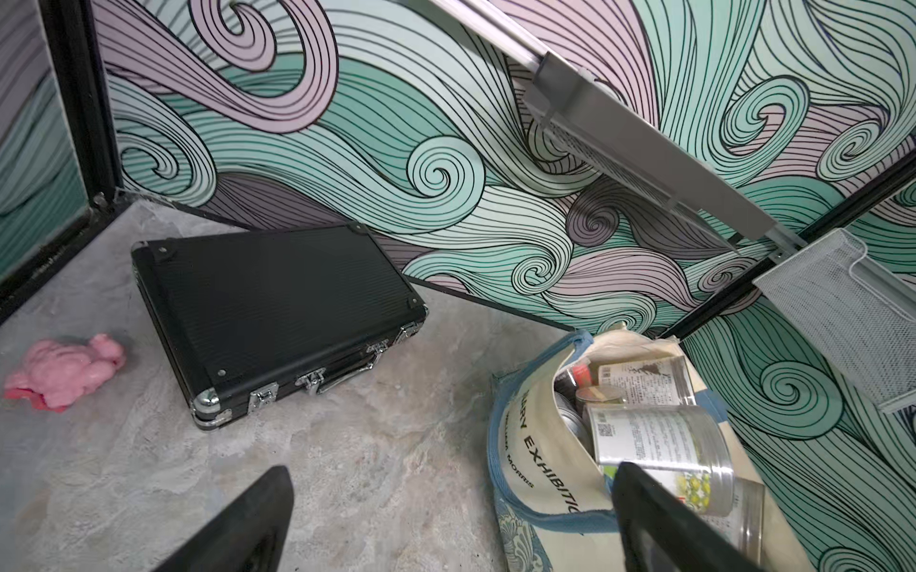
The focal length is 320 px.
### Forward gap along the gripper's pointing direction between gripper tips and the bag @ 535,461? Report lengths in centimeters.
about 13.8 centimeters

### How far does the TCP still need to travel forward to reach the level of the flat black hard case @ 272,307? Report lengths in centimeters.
about 26.0 centimeters

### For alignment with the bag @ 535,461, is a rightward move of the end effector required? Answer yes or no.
yes

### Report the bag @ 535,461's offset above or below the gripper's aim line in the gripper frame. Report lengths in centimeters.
down by 17.9 centimeters

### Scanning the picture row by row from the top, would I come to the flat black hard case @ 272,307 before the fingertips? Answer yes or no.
yes

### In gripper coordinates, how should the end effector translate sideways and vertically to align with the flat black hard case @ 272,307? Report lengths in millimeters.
left by 206 millimeters / down by 94 millimeters

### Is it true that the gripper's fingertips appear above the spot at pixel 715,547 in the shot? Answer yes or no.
yes

